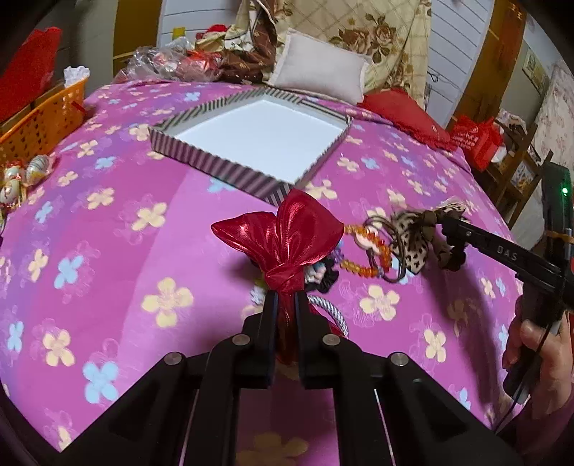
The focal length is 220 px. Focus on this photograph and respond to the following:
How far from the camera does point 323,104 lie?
532 millimetres

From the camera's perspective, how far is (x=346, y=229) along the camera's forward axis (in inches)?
9.00

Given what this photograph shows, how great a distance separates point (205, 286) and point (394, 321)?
167mm

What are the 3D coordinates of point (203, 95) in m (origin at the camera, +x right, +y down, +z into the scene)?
(-0.213, -0.370, 0.444)

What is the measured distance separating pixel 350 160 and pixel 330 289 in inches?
10.00

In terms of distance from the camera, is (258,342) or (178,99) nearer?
(258,342)

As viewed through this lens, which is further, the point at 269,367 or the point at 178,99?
the point at 178,99

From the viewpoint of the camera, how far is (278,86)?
723 mm

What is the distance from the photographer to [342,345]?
69 mm

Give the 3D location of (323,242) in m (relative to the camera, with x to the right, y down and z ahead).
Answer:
(0.021, 0.001, 0.129)

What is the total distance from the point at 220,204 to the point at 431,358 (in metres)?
0.264

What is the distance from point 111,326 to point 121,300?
0.024 m

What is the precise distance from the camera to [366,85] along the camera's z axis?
80.7 centimetres

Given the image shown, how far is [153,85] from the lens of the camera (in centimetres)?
50.1

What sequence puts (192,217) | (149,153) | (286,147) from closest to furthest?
(192,217) < (149,153) < (286,147)

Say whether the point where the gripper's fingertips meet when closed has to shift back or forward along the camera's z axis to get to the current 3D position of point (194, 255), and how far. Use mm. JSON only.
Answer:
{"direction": "forward", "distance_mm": 47}

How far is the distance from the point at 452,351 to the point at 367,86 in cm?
109.0

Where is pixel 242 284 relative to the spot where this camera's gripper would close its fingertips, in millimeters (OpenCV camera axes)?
(-35, 0, 40)

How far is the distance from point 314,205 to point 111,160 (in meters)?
0.305

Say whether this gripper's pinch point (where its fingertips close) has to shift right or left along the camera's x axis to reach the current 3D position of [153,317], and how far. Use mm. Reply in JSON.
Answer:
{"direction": "left", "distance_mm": 100}

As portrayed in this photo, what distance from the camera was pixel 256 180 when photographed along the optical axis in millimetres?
214

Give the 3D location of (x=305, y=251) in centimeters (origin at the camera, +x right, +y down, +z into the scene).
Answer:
(1.0, 0.6, 12.4)

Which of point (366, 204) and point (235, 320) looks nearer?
point (235, 320)

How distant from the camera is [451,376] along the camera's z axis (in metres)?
0.143

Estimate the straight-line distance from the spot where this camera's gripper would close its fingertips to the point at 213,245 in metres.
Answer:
0.092

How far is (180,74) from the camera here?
0.596 metres

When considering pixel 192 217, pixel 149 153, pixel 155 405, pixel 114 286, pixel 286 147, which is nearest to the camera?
pixel 155 405
